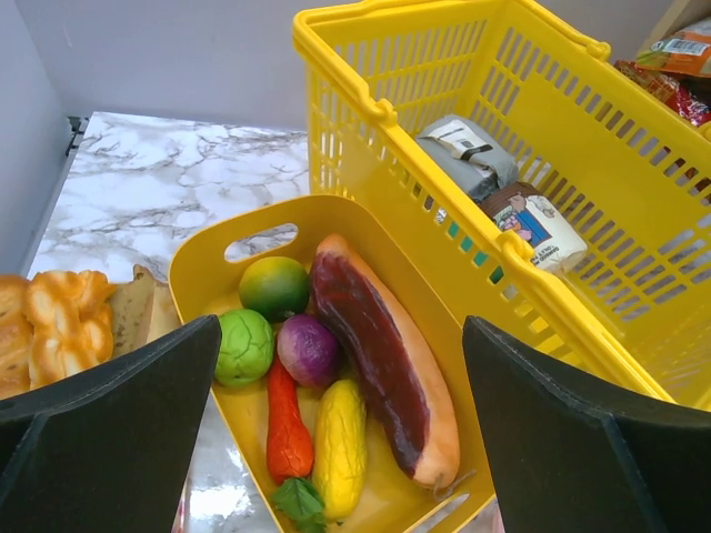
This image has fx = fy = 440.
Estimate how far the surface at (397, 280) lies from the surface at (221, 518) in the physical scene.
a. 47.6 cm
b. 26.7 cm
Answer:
b. 26.7 cm
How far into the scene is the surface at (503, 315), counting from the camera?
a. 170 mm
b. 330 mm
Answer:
b. 330 mm
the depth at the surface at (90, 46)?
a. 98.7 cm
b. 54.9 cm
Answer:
b. 54.9 cm
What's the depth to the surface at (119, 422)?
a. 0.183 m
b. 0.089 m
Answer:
b. 0.089 m
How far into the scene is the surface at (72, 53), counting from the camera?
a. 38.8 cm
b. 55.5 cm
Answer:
b. 55.5 cm
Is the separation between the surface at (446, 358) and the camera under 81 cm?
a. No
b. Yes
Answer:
b. Yes
